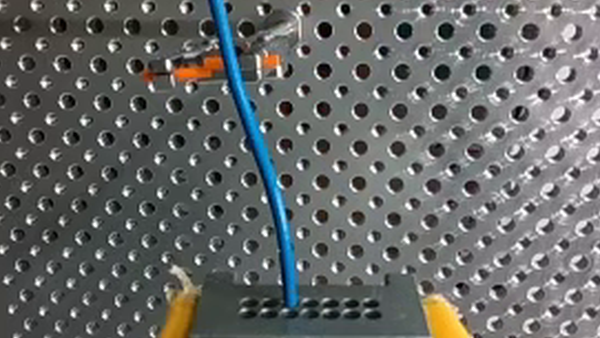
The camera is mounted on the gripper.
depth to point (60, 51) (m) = 0.362
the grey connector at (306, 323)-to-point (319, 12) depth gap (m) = 0.222
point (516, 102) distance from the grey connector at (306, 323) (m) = 0.255
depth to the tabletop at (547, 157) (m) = 0.347
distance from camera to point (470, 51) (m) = 0.338
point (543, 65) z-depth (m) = 0.334
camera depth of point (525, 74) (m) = 0.340
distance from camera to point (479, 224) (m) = 0.359
